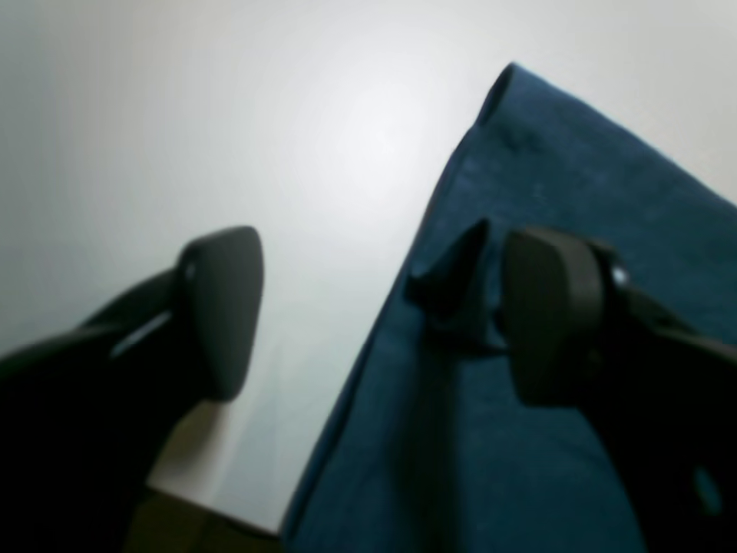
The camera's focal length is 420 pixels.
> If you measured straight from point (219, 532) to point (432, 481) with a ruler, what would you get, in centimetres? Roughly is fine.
That's roughly 7 centimetres.
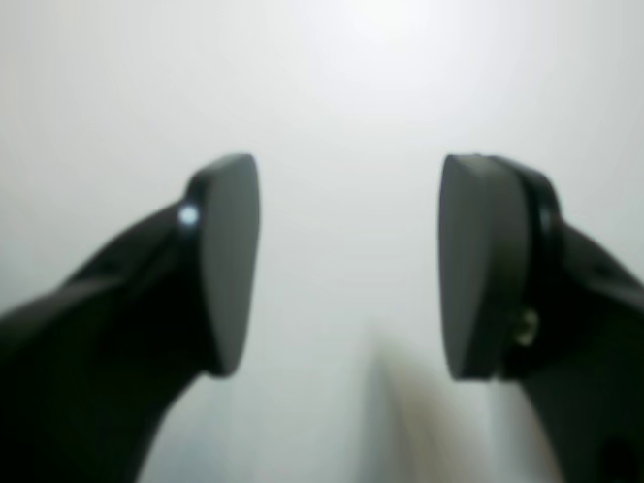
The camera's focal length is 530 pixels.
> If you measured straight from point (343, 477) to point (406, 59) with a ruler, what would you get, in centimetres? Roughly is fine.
That's roughly 16 centimetres.
